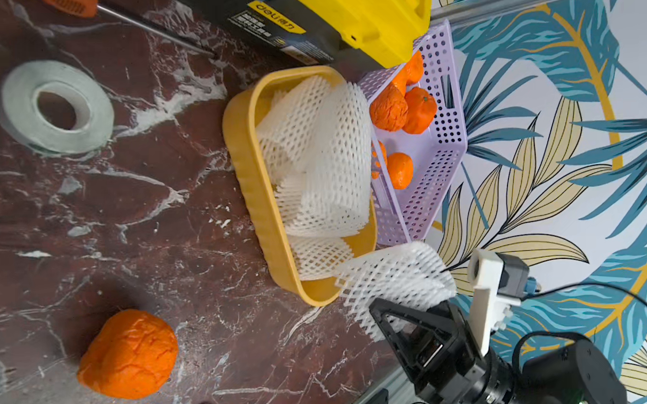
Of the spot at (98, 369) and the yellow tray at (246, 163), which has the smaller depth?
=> the spot at (98, 369)
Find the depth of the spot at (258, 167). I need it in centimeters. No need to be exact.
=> approx. 32 centimeters
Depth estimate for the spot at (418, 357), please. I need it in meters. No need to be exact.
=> approx. 0.28 meters
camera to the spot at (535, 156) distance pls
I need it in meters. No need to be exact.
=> approx. 0.62 meters
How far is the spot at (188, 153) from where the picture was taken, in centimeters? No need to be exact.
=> approx. 34 centimeters
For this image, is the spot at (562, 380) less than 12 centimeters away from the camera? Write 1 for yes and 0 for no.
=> 0
